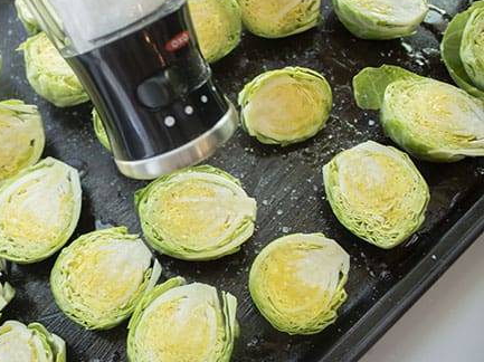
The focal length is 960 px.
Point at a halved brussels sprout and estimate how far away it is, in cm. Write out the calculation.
Location: (196, 213)
Opposite edges: (135, 208), (255, 216)
Apparent size = sqrt((255 - 135)^2 + (216 - 208)^2) = 120 px
Actual size: about 3.9 cm
Depth = focal length * actual size / apparent size = 960 * 3.9 / 120 = 31.2 cm
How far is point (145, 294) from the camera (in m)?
0.306
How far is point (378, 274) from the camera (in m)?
0.301
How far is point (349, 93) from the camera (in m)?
0.335
